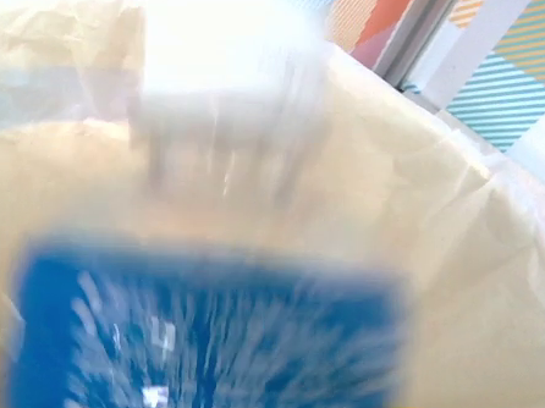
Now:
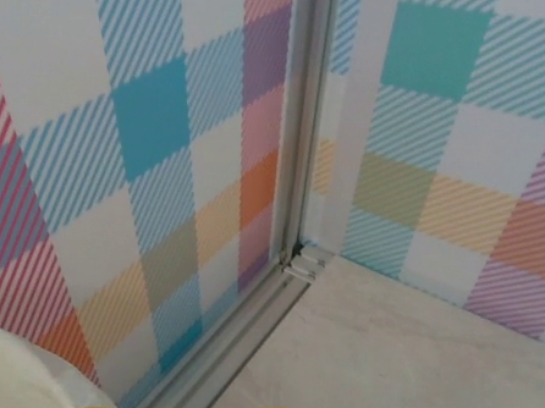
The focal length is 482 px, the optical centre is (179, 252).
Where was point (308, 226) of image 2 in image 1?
[419, 68]
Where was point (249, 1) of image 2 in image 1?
out of view
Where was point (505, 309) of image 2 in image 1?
out of view
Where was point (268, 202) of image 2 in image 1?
[394, 21]
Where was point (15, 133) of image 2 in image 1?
out of view
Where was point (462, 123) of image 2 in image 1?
out of view
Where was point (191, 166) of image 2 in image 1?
out of view
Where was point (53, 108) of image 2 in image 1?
out of view
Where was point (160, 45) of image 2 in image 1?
out of view
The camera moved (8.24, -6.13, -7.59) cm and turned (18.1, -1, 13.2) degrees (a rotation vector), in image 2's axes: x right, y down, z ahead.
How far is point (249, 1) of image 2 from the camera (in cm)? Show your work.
Match in image 1: out of view, so can't triangulate
Estimated depth ≈ 44.3 cm
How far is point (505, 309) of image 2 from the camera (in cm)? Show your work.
Match in image 1: out of view, so can't triangulate
Estimated depth ≈ 58.9 cm
